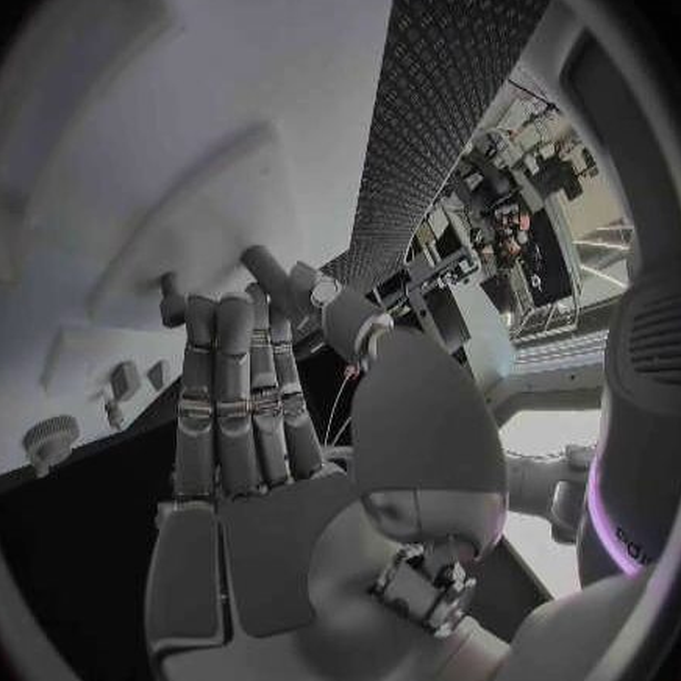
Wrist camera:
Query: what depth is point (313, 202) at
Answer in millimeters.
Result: 123 mm from the camera.
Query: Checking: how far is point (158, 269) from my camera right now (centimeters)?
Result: Roughly 7.5 cm from the viewpoint.
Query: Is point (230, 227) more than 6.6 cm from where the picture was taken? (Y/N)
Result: Y.
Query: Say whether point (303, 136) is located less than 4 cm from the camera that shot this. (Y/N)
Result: N.
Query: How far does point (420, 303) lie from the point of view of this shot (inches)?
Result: Its depth is about 45.1 in.
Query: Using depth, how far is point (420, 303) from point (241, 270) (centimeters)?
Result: 115.0 cm
